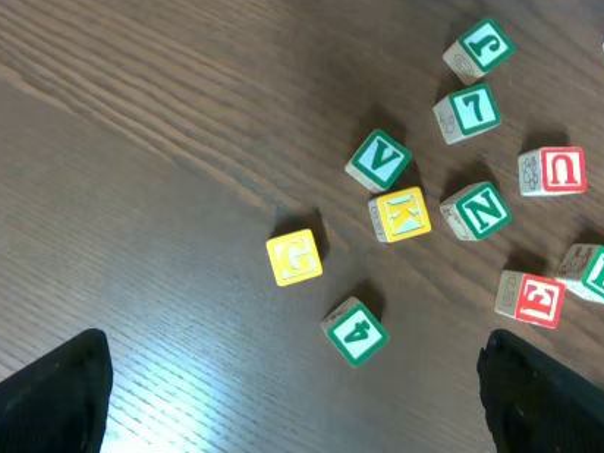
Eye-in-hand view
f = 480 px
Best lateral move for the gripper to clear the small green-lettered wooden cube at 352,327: left.
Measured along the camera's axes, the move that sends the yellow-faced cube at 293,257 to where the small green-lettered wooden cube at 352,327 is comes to 3.7 centimeters right, 4.4 centimeters down and 0.3 centimeters back.
